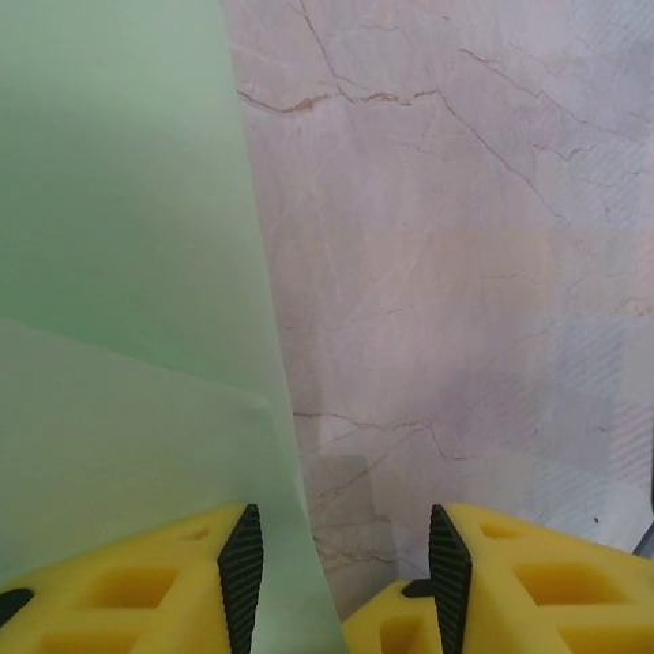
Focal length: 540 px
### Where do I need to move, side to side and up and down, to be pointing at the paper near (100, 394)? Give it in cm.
3.6 centimeters left / 3.0 centimeters up

